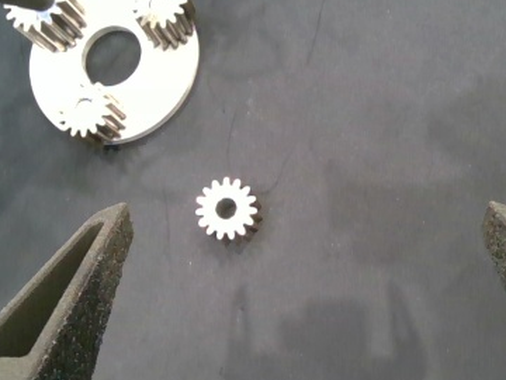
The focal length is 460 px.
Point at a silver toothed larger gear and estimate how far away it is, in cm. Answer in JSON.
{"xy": [228, 204], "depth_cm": 31.1}
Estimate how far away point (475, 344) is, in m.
0.295
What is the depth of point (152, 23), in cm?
32.3
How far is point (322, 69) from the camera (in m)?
0.332
